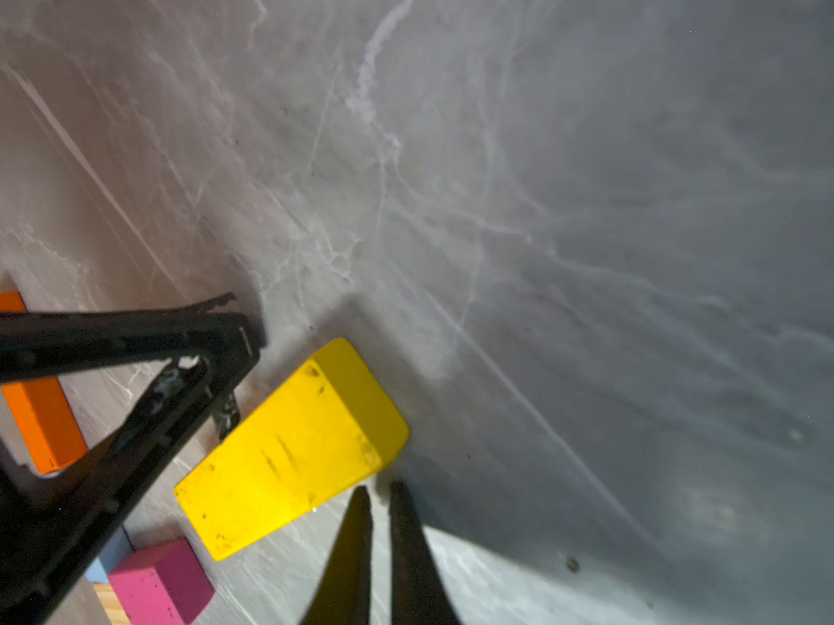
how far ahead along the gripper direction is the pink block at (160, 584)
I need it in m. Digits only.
0.020
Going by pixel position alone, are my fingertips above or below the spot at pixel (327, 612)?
Above.
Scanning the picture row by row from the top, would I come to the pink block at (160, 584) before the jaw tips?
No.
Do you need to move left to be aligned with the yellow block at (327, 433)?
Yes.
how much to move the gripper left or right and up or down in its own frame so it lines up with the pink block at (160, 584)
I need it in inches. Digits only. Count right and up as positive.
-3.7, -3.1
